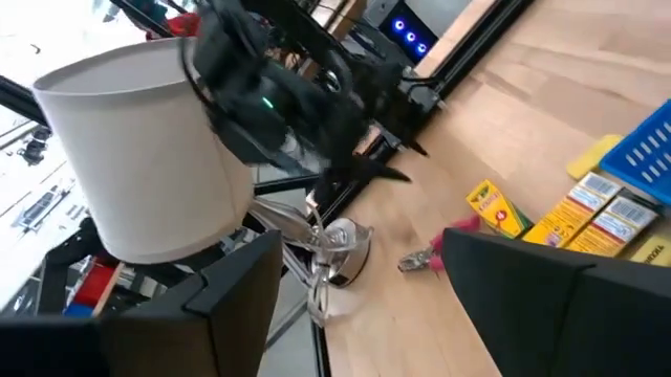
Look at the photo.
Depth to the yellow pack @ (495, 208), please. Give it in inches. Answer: 16.5
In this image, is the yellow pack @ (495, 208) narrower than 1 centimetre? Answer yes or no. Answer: no
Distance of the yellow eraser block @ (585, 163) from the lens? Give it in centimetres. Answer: 36.2
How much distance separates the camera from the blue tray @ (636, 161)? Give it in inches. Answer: 11.5
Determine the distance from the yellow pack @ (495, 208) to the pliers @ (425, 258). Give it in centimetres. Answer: 11.4
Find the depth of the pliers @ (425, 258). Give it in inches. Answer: 18.5
